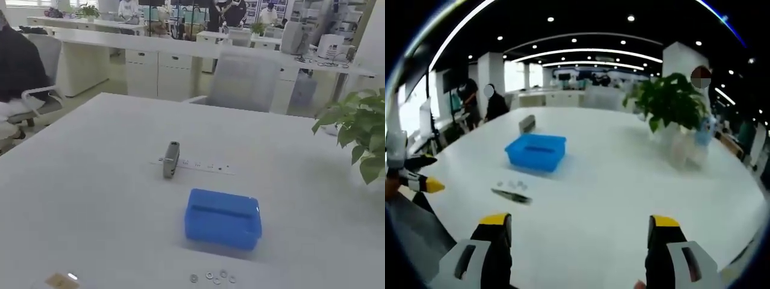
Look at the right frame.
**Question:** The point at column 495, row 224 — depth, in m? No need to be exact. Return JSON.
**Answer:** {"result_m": 0.07}

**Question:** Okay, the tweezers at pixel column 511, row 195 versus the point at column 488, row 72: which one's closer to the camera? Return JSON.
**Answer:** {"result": "tweezers at pixel column 511, row 195"}

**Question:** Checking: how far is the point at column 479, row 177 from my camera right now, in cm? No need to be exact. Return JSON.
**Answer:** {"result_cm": 30}

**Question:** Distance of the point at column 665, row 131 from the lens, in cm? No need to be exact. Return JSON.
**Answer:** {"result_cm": 45}

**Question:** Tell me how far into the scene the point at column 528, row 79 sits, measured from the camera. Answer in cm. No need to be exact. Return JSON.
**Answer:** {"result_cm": 482}

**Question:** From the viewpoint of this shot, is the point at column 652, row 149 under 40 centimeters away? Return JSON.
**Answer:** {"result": false}

